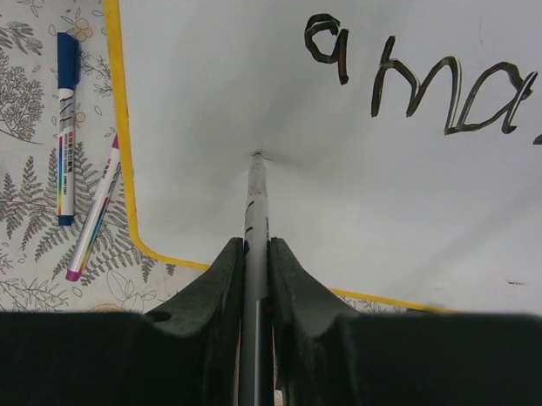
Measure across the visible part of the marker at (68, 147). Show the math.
Real size ≈ 14.0 cm
Endpoints: (68, 35), (68, 225)
Apparent size = 225 − 35 = 190 px
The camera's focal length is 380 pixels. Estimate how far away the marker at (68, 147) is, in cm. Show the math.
Distance from the camera = focal length × real size / apparent size = 380 × 14.0 / 190 = 28.0 cm
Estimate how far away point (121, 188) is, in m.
0.279
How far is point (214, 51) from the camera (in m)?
0.148
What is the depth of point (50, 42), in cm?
28.3
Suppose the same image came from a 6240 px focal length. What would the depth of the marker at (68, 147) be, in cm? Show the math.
Distance from the camera = focal length × real size / apparent size = 6240 × 14.0 / 190 = 459.8 cm
